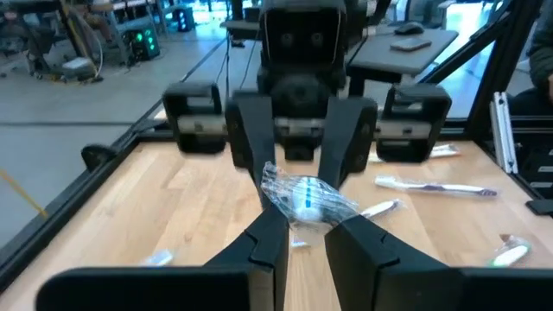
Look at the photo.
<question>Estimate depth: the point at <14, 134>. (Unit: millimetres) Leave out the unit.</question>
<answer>2567</answer>
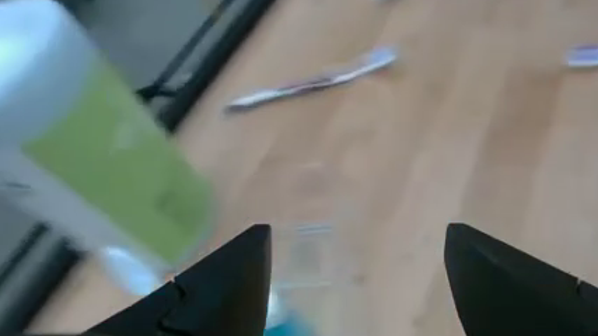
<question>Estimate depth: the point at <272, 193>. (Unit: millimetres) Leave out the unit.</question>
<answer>410</answer>
